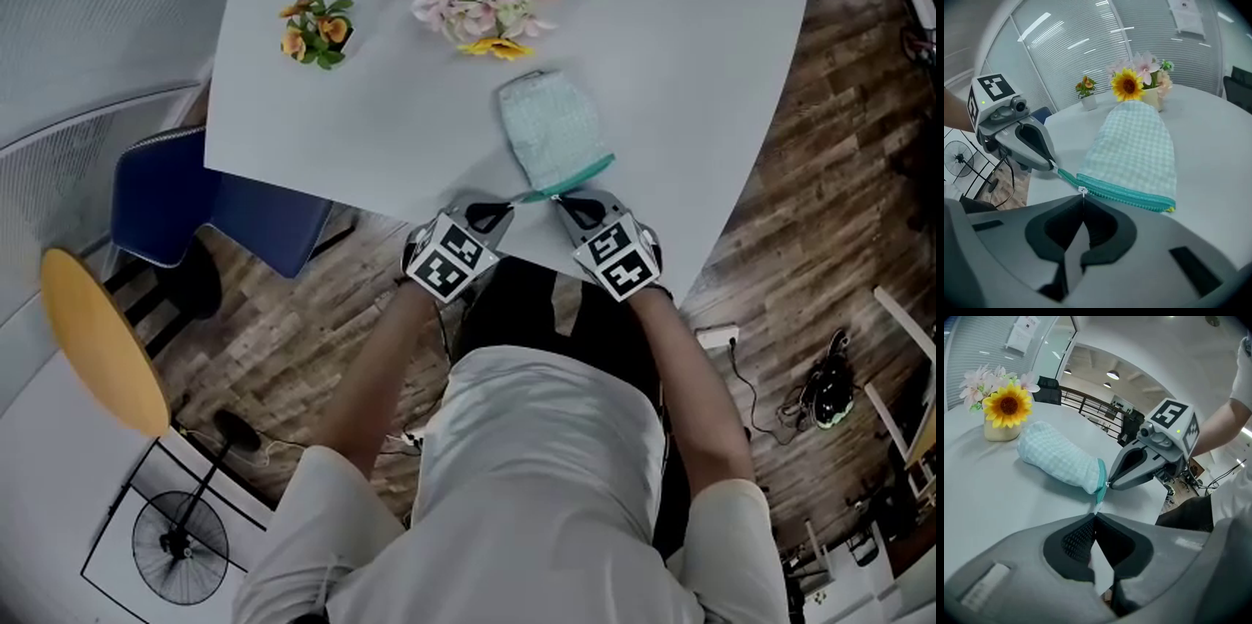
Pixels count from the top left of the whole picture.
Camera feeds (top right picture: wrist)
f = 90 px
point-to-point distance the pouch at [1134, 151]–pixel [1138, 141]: 0.02 metres
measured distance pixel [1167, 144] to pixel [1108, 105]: 0.36 metres
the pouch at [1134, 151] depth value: 0.14 metres
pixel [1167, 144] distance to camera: 0.13 metres
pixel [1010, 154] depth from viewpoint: 0.10 metres
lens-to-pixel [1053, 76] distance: 0.87 metres
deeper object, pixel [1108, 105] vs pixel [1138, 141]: pixel [1108, 105]
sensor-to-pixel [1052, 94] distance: 1.06 metres
